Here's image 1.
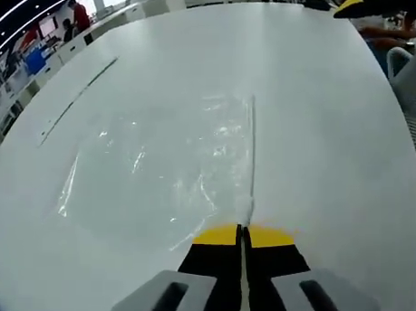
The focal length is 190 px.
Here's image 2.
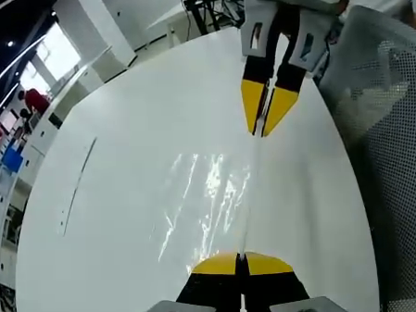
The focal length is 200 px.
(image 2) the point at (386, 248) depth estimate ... 14.4 cm.
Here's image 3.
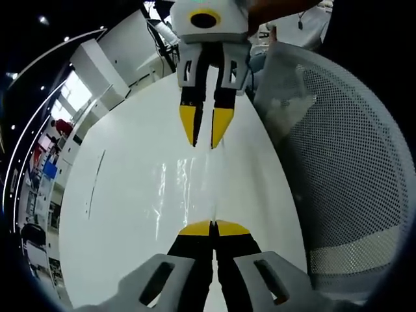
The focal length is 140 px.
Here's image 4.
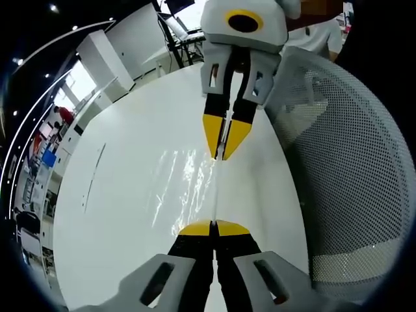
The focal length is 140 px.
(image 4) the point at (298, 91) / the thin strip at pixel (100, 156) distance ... 66.1 cm.
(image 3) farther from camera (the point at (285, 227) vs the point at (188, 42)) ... The point at (285, 227).
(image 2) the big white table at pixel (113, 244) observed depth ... 28.2 cm.
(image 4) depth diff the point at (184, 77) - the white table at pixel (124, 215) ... 30.1 cm.
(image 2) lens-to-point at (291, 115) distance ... 27.8 cm.
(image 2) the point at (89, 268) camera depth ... 27.6 cm.
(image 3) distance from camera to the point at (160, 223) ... 22.8 cm.
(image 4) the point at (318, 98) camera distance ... 16.6 cm.
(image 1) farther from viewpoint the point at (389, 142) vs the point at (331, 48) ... The point at (331, 48).
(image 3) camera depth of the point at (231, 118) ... 16.0 cm.
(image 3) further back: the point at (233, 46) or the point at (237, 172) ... The point at (237, 172).
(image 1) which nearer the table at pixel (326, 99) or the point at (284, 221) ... The point at (284, 221).
